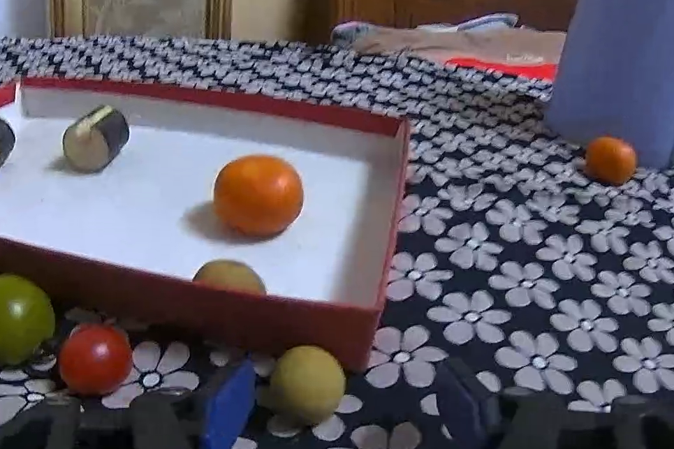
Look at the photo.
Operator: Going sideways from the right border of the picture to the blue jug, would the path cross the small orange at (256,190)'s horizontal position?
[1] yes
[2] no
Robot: 2
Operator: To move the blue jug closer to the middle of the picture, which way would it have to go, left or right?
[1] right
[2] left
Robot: 2
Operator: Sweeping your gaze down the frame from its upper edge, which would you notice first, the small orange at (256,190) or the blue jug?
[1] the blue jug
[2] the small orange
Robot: 1
